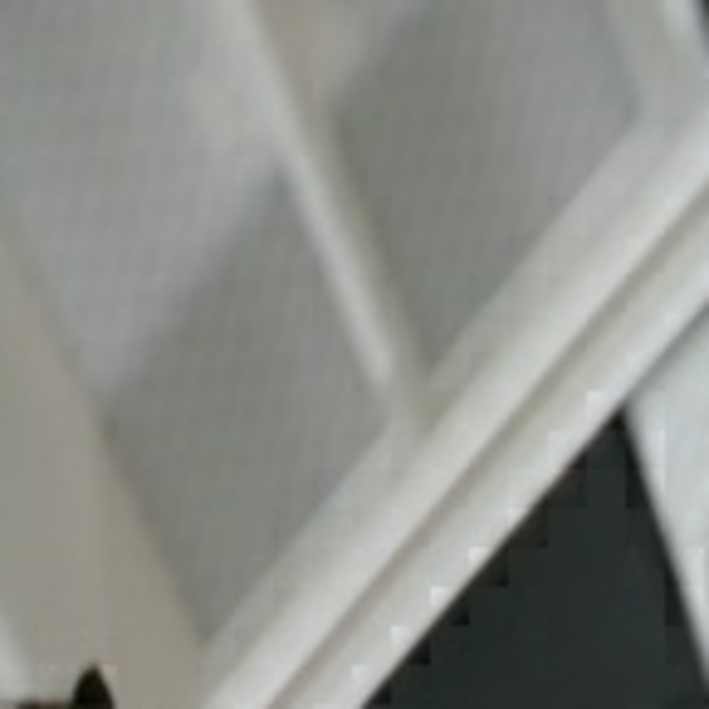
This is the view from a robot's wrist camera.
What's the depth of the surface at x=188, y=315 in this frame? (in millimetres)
Roughly 180 mm
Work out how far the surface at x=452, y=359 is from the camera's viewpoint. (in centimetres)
Roughly 18.1 cm
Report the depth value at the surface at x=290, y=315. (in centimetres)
Roughly 18.0 cm
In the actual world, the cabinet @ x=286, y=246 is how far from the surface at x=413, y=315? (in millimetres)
Roughly 31 mm
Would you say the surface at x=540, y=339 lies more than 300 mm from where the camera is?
No
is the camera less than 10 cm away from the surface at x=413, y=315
No
